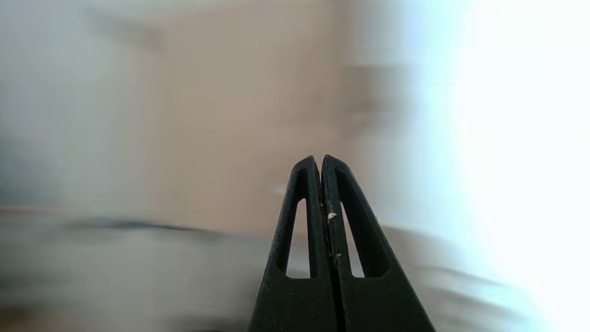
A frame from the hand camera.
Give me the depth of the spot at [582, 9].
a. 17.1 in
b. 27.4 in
a
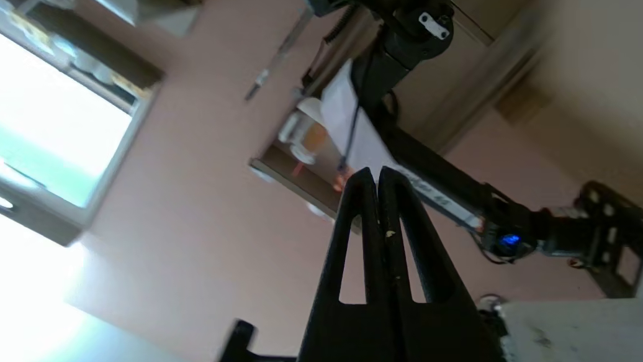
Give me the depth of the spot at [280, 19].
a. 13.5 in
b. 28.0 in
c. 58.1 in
c
